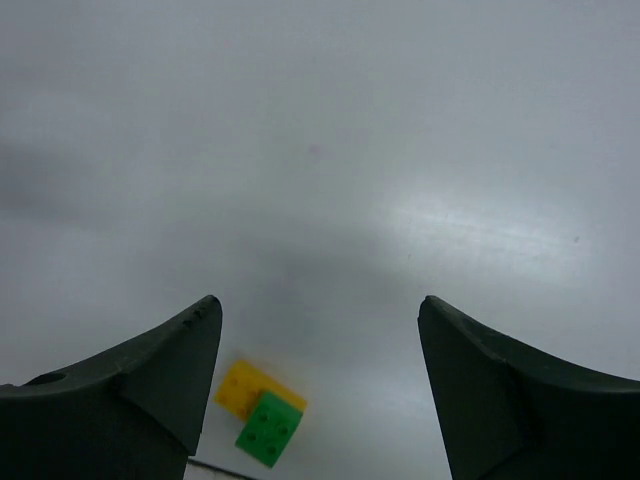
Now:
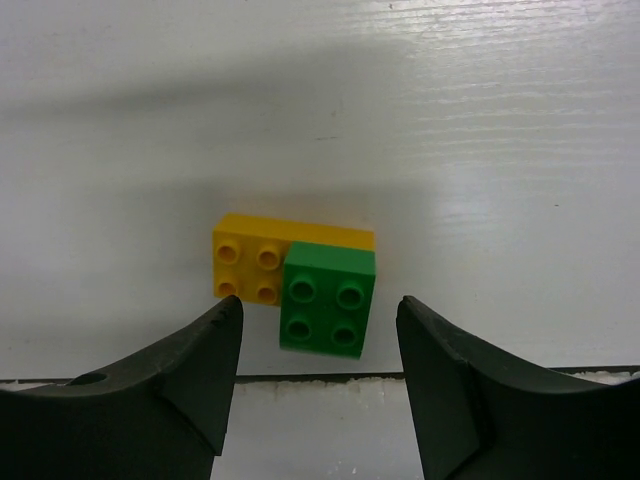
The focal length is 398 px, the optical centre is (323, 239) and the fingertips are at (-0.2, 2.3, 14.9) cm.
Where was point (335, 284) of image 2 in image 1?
[278, 421]
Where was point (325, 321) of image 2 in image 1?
[263, 437]
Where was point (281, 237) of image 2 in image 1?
[260, 388]
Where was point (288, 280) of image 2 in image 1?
[257, 410]
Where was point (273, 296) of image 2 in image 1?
[243, 414]
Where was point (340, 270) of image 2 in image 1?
[283, 415]
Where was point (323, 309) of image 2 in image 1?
[265, 430]
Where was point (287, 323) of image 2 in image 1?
[246, 431]
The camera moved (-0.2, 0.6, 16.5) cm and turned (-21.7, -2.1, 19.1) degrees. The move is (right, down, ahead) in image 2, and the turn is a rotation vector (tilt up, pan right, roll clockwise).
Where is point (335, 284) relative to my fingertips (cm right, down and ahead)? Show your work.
In image 1: (278, 421)
Lens distortion: small, but the shift is too small to rely on once the turn is undone
Depth by eye: about 13.3 cm
Right of the camera = (x - centre x) * depth / focal length = (335 - 323) * 13.3 / 398 = 0.4 cm
Down from the camera = (y - centre y) * depth / focal length = (284 - 239) * 13.3 / 398 = 1.5 cm
Offset = (right, down, depth) - fingertips = (0.4, 1.5, 13.3) - (-0.2, 2.3, 14.9) = (0.6, -0.8, -1.6) cm
Between the fingers? maybe
